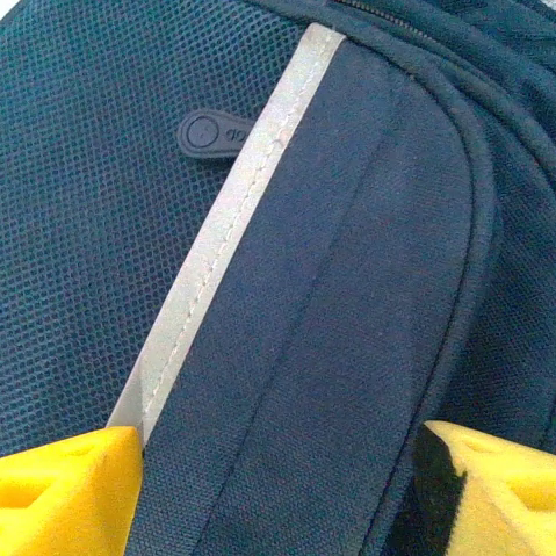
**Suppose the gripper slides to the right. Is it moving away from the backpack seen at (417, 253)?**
no

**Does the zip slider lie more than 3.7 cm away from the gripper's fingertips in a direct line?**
yes

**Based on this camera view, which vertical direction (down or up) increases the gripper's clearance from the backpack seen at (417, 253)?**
down

